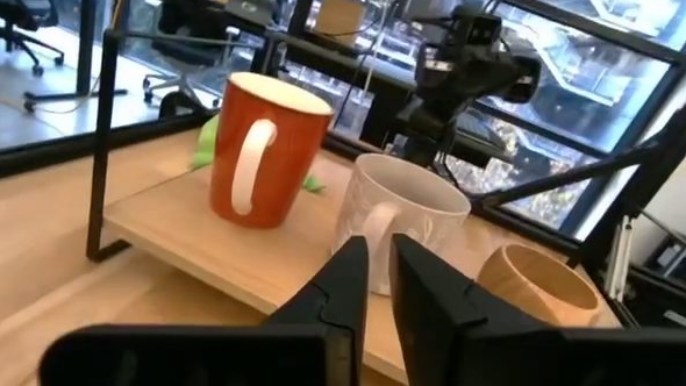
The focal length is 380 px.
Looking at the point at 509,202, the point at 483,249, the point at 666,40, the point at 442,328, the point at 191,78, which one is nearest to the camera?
the point at 442,328

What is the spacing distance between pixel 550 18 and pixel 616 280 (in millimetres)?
3049

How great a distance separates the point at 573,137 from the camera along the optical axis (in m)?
3.134

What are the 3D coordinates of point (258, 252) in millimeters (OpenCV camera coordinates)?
(-68, 48, 303)

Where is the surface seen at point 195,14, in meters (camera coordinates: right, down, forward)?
(-0.861, -1.045, 2.168)

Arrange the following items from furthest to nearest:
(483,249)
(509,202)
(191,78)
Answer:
(191,78)
(509,202)
(483,249)

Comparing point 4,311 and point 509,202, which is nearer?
point 4,311

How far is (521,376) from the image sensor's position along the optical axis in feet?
0.130

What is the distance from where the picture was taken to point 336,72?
1.139 m

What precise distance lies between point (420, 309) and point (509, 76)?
503mm

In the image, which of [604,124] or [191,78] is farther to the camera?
[191,78]

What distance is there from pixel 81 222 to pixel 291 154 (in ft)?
0.650

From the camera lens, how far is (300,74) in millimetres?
1212

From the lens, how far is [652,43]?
9.245 feet

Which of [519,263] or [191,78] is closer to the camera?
[519,263]

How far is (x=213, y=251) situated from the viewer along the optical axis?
0.286 metres

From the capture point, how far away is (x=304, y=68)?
1.197 meters

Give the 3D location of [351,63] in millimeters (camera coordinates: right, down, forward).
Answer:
(26, -387, 1121)

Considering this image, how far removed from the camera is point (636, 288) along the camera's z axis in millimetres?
689

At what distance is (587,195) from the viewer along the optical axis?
2.668m

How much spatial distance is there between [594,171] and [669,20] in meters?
3.145

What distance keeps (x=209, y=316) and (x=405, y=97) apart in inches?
38.02

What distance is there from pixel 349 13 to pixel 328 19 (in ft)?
0.235
